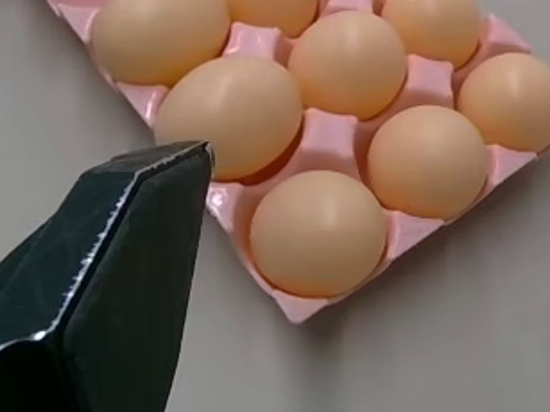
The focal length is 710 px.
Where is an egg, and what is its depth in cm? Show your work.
Pixel: (319, 228)
Edge pixels: (249, 233), (386, 233)
Span in pixels = 386 - 249 = 137 px
Physical span ~ 4.1 cm
Distance from the camera = focal length * physical span / span in pixels = 710 * 4.1 / 137 = 21.2 cm
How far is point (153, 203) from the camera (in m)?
0.076
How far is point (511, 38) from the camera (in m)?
0.283
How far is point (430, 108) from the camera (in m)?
0.240
